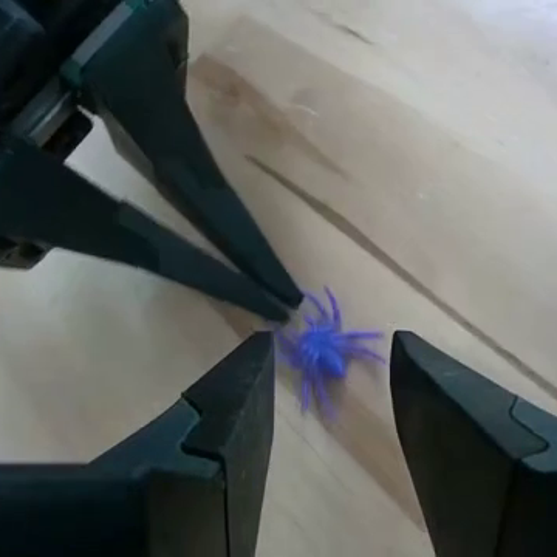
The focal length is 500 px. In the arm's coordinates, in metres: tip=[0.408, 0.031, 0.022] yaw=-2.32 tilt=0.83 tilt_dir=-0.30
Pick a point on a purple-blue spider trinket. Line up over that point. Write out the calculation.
Purple-blue spider trinket: pixel (322, 350)
Going straight down, the gripper lands at: (381, 380)
Offset right in the picture ≈ -0.016 m
Offset up in the picture ≈ 0.010 m
Picture right, in the arm's axes = (cos(yaw), sin(yaw)) = (cos(-2.32), sin(-2.32)) = (-0.681, -0.732)
Picture up, in the arm's axes = (-sin(yaw), cos(yaw)) = (0.732, -0.681)
Move = offset right * picture right + offset up * picture up = -0.016 * (-0.681, -0.732) + 0.010 * (0.732, -0.681) = (0.018, 0.005) m
Target = tip + move = (0.408, 0.031) + (0.018, 0.005) = (0.426, 0.036) m
Distance to move = sqrt(0.018^2 + 0.005^2) = 0.019 m
Lined up before the move (within 0.02 m)? 0.019 < 0.02, so yes
